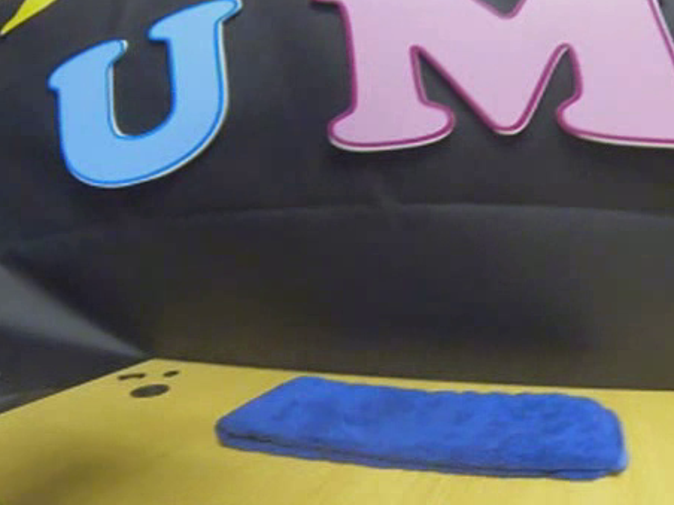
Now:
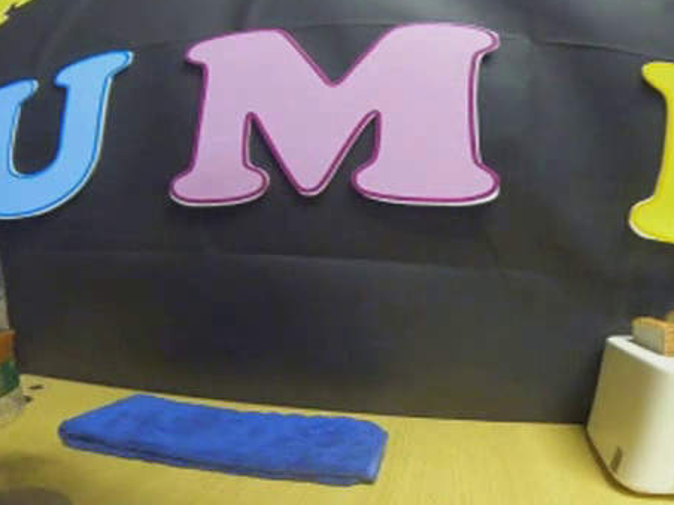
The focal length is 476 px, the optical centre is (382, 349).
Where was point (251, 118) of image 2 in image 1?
[417, 51]
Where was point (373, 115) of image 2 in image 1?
[565, 48]
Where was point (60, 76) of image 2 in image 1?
[154, 31]
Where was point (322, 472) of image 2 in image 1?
[565, 466]
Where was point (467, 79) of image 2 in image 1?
[653, 18]
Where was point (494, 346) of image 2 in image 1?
out of view
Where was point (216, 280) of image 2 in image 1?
[398, 238]
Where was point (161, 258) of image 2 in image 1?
[324, 216]
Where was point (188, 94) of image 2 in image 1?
[328, 32]
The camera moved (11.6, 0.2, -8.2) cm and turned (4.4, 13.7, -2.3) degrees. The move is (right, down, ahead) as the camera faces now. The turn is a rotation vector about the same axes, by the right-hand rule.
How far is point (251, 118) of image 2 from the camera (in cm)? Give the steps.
In image 1: (417, 51)
Lens distortion: too large to triangulate
Depth ≈ 52.4 cm
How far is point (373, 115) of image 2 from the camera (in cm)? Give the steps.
In image 1: (565, 48)
Lens distortion: too large to triangulate
Depth ≈ 51.1 cm
